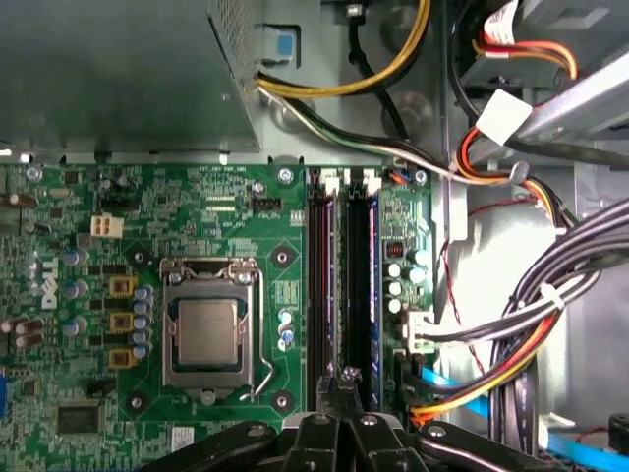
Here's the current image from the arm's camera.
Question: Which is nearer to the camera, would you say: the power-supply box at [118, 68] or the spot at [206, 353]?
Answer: power-supply box at [118, 68]

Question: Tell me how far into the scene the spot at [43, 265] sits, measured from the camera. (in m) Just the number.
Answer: 0.202

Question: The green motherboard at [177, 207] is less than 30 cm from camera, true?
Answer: Yep

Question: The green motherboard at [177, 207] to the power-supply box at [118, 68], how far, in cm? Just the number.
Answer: 9.4

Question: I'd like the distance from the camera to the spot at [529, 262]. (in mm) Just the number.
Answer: 227

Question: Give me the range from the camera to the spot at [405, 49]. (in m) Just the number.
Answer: 0.163

